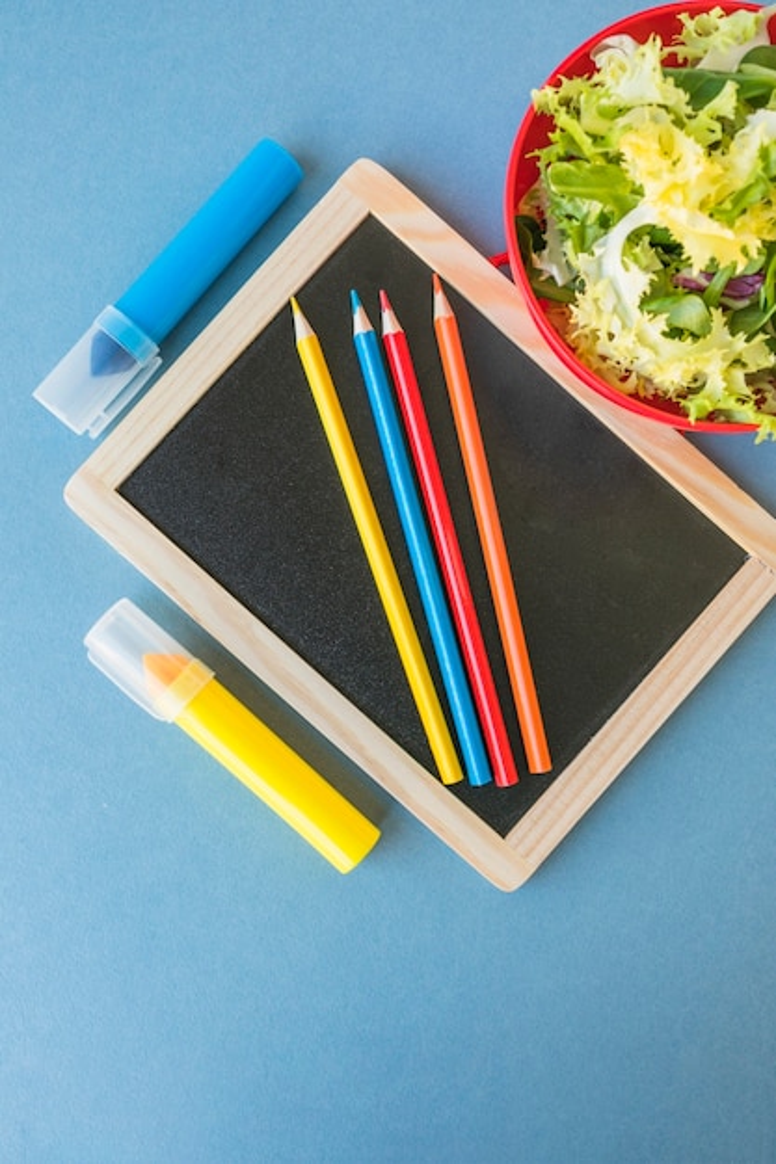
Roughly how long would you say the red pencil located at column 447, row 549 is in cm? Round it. Roughly 17 centimetres
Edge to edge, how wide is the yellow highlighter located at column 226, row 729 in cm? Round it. Roughly 2 centimetres
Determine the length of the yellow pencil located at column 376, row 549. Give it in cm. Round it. Roughly 17 centimetres
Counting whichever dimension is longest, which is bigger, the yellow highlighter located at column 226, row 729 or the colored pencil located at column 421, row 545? The colored pencil
